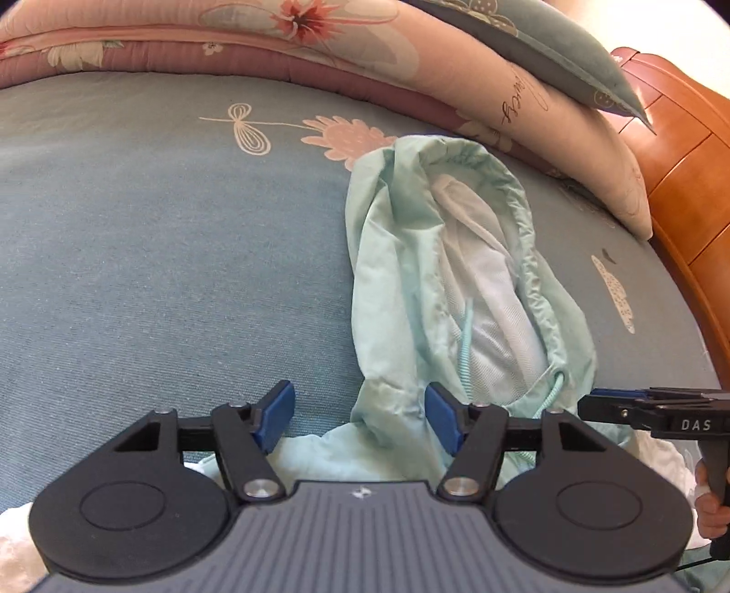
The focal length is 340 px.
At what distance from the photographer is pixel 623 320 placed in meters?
0.357

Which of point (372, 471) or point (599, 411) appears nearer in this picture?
point (372, 471)

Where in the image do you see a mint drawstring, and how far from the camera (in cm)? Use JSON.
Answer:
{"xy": [463, 346], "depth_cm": 20.1}

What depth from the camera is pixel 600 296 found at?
1.194 ft

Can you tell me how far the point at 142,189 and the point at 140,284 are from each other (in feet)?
0.315

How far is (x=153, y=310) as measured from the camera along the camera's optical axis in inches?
6.46

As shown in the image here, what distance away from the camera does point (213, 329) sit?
17.2 cm

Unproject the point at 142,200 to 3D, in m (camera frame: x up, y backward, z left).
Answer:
(0.080, -0.205, 0.163)

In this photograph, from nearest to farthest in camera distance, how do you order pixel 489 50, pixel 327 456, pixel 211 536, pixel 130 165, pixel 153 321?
pixel 211 536
pixel 327 456
pixel 153 321
pixel 130 165
pixel 489 50

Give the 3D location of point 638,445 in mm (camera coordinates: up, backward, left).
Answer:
(-128, -217, -258)

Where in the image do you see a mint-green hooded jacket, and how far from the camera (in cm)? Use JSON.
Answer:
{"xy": [397, 273], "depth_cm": 20.4}

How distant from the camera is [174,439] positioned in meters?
0.074

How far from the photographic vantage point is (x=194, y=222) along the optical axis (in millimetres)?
210

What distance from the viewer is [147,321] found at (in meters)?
0.159

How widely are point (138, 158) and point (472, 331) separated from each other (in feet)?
1.019

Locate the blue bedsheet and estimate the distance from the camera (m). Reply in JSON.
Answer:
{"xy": [159, 273], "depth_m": 0.178}

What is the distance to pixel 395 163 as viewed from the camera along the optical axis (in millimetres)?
252

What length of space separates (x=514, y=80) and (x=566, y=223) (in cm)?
24.6

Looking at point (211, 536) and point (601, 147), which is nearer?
point (211, 536)

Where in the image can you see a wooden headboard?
(685,173)

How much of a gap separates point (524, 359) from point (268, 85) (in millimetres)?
474
